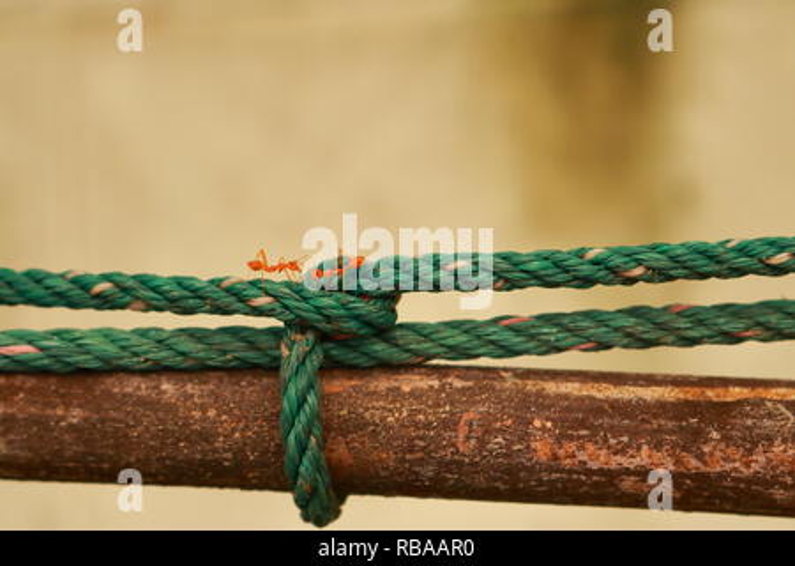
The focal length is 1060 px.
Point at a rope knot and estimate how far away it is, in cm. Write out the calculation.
Pixel: (306, 382)
Endpoints: (301, 515), (329, 292)
Size in pixels = √((329 - 301)² + (515 - 292)²) = 225 px
True size ≈ 3.5 cm
Depth = focal length × true size / size in pixels = 1060 × 3.5 / 225 = 16.5 cm
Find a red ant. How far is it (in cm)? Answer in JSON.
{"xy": [276, 266], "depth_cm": 18.1}
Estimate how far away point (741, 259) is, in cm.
16.5
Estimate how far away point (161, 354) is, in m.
0.169
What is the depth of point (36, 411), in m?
0.169
